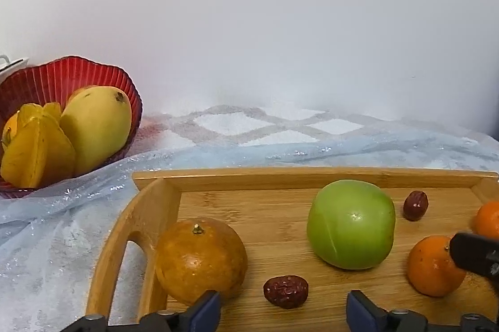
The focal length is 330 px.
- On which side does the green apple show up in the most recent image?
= right
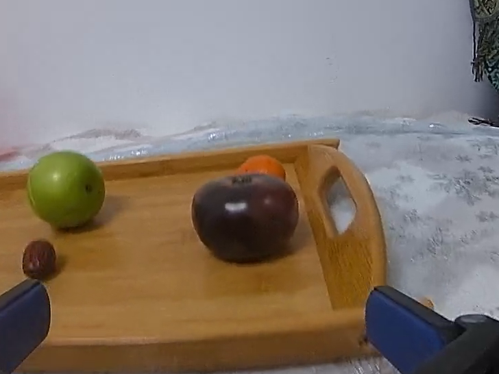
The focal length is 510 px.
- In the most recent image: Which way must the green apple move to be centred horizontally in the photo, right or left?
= right
